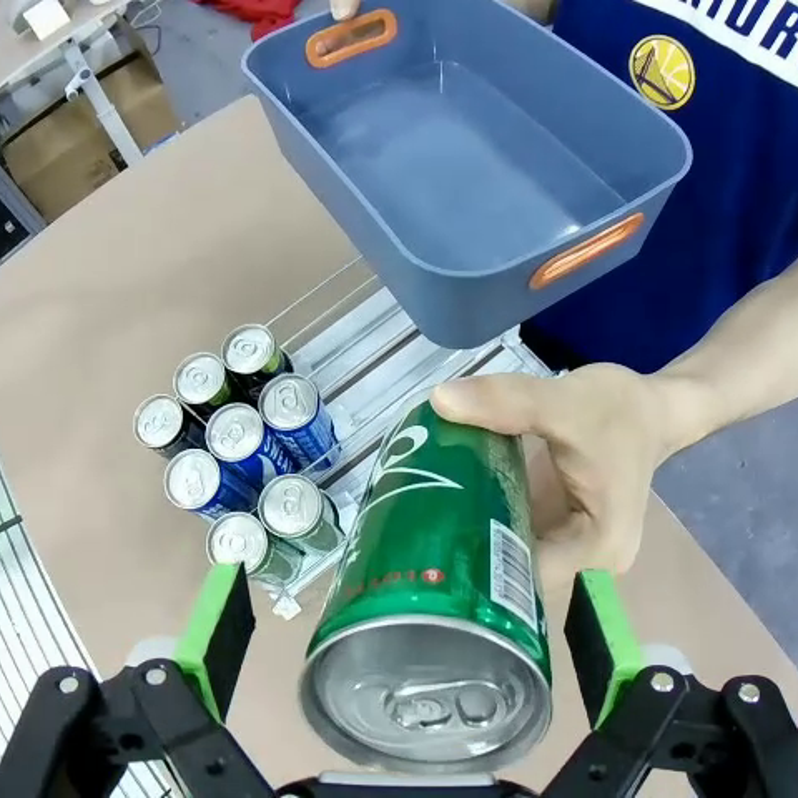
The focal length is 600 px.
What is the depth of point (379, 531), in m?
0.141
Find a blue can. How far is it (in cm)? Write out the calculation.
Location: (243, 444)
Edges: (225, 463), (269, 430)
Size in the image = √((269 − 225)² + (463 − 430)²) = 55 px
True size ≈ 4.6 cm
Depth = focal length × true size ÷ size in the image = 600 × 4.6 ÷ 55 = 50.2 cm
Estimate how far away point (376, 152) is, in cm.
43.5
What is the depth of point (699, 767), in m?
0.086
